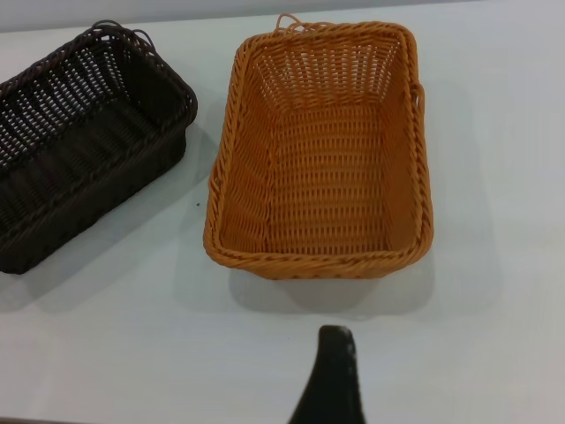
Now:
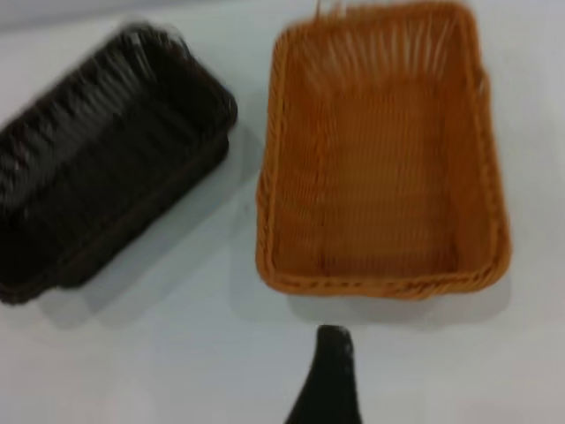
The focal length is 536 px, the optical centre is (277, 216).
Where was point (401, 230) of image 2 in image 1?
[341, 228]
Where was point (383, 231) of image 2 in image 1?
[325, 228]
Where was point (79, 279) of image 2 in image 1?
[25, 262]
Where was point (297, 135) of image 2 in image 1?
[251, 136]
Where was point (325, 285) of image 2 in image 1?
[266, 259]
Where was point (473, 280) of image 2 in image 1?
[398, 257]
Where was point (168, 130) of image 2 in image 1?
[128, 129]
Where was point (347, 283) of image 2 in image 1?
[287, 259]
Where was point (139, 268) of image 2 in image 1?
[87, 254]
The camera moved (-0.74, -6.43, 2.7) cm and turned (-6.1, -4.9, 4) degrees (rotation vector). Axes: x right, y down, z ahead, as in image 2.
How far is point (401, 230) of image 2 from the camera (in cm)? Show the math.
Same point in image 1: (341, 228)
Lens distortion: small
Corrected for the turn = (341, 228) rotated by (6.1, 4.9, -4) degrees = (387, 164)
Parallax in y = 164 − 230 = -66 px
Pixels from centre = 164 − 216 = -52 px
Depth = (focal length × move down − pixels from centre × move ahead) ÷ parallax = (536 × (-6.43) − (-52) × 2.7) ÷ (-66) = (-3446.48 − (-140.4)) ÷ (-66) = -3306.08 ÷ (-66) = 50.1 cm
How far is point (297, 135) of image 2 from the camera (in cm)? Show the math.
Same point in image 1: (251, 136)
Lens distortion: small
Corrected for the turn = (251, 136) rotated by (6.1, 4.9, -4) degrees = (289, 77)
Parallax in y = 77 − 135 = -58 px
Pixels from centre = 77 − 216 = -139 px
Depth = (focal length × move down − pixels from centre × move ahead) ÷ parallax = (536 × (-6.43) − (-139) × 2.7) ÷ (-58) = (-3446.48 − (-375.3)) ÷ (-58) = -3071.18 ÷ (-58) = 53.0 cm
